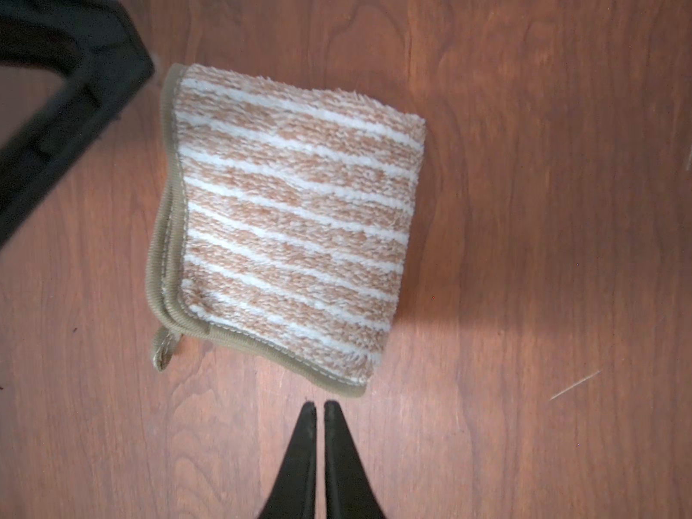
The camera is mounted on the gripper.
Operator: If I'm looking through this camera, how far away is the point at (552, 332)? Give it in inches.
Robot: About 5.9in
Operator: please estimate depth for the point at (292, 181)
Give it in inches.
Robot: About 5.8in
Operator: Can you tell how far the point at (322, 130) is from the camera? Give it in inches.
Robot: About 5.8in
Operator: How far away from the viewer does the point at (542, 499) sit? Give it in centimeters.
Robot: About 15.5cm
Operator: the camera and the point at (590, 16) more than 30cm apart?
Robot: Nope
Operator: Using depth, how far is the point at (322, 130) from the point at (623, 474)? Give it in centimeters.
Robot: About 21.2cm
